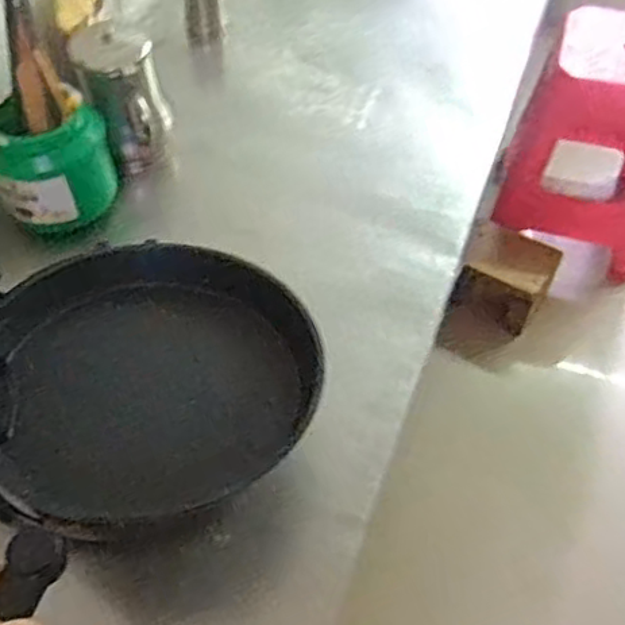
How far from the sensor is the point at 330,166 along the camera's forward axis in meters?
1.063

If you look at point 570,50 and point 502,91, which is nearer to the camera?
point 502,91

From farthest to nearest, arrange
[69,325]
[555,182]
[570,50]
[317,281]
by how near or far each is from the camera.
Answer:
[555,182]
[570,50]
[317,281]
[69,325]

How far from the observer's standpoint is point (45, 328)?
0.709 meters

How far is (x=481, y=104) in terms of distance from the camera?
3.728ft

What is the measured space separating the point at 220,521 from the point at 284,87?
27.84 inches

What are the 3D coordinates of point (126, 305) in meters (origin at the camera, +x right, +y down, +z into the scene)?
(-0.183, -0.006, 0.739)

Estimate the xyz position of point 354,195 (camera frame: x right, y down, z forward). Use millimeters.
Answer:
(54, -155, 1033)

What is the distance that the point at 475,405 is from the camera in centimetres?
188.2

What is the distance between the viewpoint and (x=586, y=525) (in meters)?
1.876

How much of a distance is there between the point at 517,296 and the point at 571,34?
60.0 centimetres

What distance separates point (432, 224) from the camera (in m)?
0.999

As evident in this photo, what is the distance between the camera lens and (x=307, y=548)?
0.739 meters

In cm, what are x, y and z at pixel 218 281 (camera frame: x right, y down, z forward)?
(-9.4, -3.0, 75.5)

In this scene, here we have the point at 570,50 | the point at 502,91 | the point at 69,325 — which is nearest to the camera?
the point at 69,325

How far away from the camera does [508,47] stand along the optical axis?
4.090 ft

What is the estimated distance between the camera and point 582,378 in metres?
1.858

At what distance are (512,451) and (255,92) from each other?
1.140m

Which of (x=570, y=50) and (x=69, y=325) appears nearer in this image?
(x=69, y=325)

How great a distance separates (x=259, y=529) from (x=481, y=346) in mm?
1287

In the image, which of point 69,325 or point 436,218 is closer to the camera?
point 69,325

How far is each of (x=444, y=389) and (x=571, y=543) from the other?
19.13 inches

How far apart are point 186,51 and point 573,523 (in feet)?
4.598
